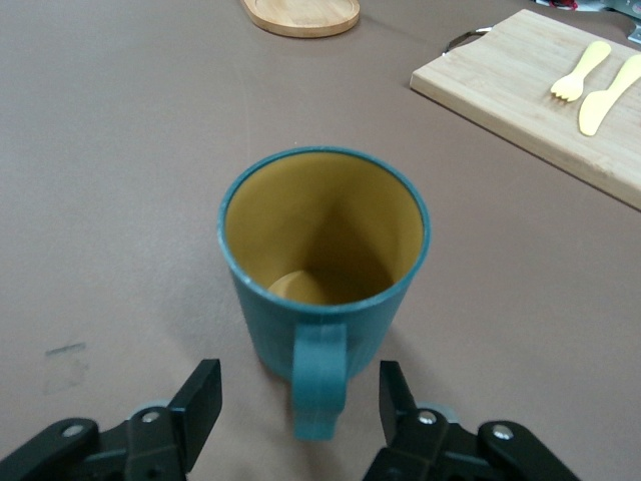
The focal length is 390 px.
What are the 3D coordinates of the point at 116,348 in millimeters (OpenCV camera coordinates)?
(-115, 57, 213)

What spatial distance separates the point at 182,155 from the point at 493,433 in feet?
0.948

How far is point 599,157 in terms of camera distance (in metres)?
0.311

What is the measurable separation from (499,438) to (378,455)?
0.117ft

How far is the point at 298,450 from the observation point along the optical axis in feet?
0.615

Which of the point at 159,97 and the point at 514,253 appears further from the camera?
the point at 159,97

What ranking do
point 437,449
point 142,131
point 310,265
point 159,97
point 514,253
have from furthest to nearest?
point 159,97 → point 142,131 → point 514,253 → point 310,265 → point 437,449

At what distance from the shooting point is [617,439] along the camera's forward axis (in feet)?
0.648

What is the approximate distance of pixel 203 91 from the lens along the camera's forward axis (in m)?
0.368

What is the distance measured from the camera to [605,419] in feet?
0.666

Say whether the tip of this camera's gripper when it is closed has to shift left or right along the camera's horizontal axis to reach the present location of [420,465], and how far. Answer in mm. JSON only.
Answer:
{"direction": "right", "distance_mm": 32}

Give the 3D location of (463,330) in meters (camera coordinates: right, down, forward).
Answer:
(0.083, 0.051, 0.231)

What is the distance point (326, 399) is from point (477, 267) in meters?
0.171

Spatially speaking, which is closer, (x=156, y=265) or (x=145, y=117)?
(x=156, y=265)

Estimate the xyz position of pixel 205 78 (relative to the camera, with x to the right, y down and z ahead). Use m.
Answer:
(-0.117, -0.164, 0.382)

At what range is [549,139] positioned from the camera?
0.323 meters

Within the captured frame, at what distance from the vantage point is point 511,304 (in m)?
0.243

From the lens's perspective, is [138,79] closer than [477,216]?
No

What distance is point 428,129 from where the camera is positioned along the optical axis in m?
0.350

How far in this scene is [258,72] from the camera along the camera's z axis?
39.3cm

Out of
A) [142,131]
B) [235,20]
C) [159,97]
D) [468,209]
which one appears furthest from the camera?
[235,20]

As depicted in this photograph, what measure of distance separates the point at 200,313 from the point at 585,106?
1.218ft

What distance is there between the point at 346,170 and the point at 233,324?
11.2cm

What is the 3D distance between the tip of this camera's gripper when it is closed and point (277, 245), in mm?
81

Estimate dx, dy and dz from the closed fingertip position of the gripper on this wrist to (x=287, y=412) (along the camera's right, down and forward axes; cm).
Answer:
(-0.8, 2.3, 3.4)

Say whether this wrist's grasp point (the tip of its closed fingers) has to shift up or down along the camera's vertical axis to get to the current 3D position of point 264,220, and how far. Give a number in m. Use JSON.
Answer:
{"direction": "up", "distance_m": 0.074}

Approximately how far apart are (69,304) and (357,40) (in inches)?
15.62
